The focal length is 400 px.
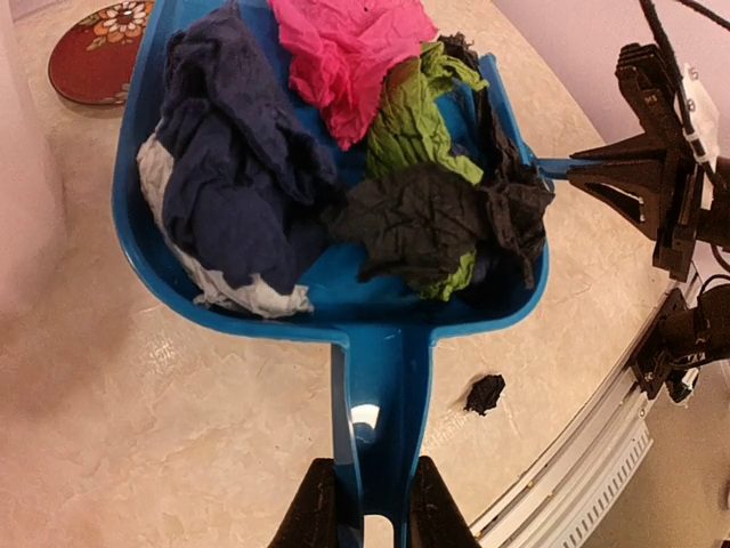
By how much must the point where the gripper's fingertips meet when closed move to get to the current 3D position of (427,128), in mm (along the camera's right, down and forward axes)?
(14, -88, 3)

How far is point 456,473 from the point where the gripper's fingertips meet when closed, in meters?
0.255

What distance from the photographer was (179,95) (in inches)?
3.20

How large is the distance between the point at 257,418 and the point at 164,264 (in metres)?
0.223

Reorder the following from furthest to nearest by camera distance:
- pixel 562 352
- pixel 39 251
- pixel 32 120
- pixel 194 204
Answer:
pixel 562 352 > pixel 39 251 > pixel 32 120 > pixel 194 204

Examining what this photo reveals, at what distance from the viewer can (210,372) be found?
0.889ft

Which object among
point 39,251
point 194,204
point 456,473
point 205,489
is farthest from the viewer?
point 456,473

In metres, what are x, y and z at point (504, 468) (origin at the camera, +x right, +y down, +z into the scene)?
(0.126, 0.176, 0.323)

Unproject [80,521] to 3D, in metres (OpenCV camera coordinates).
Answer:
(-0.207, 0.178, 0.201)

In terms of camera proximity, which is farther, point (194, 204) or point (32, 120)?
point (32, 120)

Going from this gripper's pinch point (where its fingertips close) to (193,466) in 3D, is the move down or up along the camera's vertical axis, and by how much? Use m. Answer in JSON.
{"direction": "down", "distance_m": 0.085}

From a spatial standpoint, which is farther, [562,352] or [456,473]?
[562,352]

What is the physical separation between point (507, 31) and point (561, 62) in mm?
130

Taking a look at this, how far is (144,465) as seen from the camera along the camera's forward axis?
234 millimetres

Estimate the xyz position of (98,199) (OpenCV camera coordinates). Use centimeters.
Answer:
(-21.9, -6.2, 27.6)

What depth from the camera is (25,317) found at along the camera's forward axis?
0.755ft

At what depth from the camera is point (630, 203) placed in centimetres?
23.7

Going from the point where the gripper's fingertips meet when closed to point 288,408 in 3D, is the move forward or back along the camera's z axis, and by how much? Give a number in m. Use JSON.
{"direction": "forward", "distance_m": 0.188}

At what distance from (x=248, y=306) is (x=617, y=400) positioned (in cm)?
46.8

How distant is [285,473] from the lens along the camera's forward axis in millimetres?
266

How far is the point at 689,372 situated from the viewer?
1.493 ft

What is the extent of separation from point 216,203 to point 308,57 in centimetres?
5.3

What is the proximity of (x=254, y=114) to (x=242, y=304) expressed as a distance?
4.1cm

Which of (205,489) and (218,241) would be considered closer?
(218,241)

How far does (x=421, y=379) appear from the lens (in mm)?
85

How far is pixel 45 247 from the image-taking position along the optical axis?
0.218 metres

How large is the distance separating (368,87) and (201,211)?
2.18 inches
